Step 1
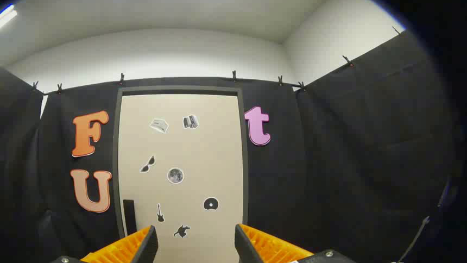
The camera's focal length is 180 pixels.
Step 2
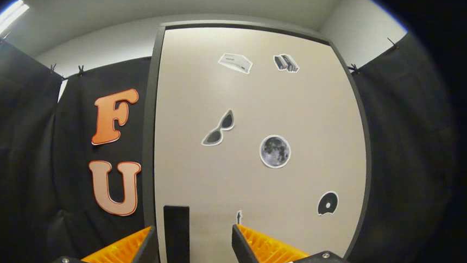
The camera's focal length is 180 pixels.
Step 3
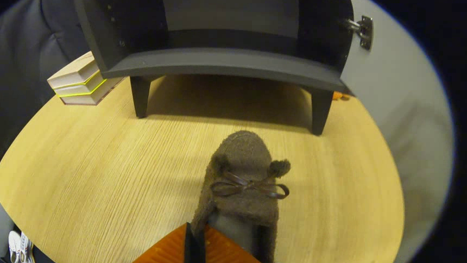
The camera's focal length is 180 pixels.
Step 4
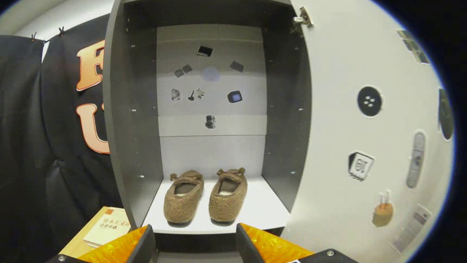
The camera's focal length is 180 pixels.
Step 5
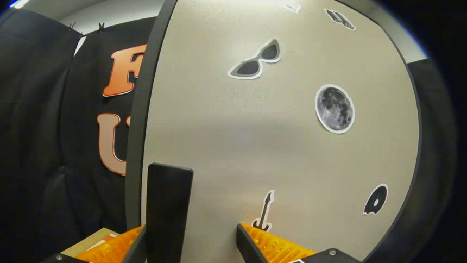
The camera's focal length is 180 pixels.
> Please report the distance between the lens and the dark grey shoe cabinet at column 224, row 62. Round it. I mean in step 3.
about 19 centimeters
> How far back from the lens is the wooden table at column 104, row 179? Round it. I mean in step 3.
about 18 centimeters
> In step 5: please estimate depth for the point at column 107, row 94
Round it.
about 61 centimeters
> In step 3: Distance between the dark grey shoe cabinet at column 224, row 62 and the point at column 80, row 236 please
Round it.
about 30 centimeters
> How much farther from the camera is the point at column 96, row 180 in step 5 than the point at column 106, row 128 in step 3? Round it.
33 centimeters
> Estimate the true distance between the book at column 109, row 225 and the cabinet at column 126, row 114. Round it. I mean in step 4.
about 47 centimeters
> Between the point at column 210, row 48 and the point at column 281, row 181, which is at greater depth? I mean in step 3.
the point at column 210, row 48
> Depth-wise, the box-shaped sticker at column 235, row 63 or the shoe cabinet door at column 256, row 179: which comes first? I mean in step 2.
the shoe cabinet door
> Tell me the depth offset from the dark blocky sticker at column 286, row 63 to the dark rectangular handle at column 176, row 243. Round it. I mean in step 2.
about -9 centimeters
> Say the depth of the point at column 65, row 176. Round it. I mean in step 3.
about 17 centimeters
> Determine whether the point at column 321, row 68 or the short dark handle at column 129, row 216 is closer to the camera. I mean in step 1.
the short dark handle at column 129, row 216
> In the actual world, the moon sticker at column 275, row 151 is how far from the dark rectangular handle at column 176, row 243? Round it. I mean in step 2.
about 18 centimeters
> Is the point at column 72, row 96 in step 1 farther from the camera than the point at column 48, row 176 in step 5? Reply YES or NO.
YES
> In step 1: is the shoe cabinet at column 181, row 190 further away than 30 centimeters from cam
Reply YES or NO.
YES
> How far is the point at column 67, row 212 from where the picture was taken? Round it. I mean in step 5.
about 48 centimeters
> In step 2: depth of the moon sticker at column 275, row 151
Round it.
about 21 centimeters
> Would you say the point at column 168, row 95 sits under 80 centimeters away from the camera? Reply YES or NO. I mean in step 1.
YES
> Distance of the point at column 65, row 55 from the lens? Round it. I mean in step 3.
about 47 centimeters
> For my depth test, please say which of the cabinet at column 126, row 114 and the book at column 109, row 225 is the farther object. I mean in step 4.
the book
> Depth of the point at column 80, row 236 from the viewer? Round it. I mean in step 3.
about 12 centimeters
